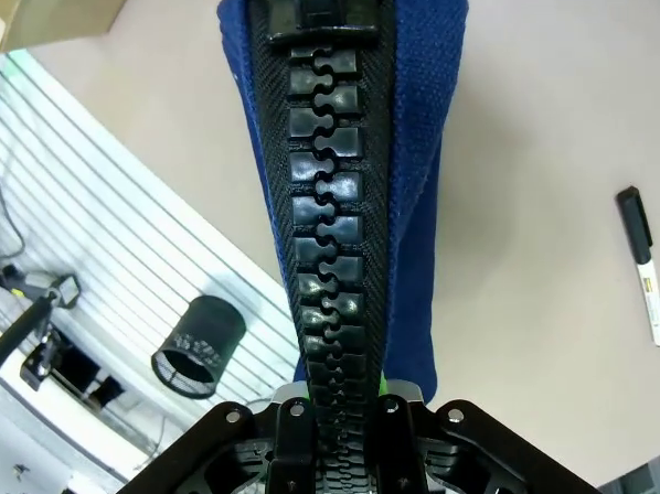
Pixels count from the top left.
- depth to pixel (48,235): 0.48 m
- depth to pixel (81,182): 0.43 m
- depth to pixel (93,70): 0.21 m
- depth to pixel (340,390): 0.09 m
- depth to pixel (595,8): 0.15 m
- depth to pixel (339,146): 0.07 m
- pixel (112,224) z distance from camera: 0.45 m
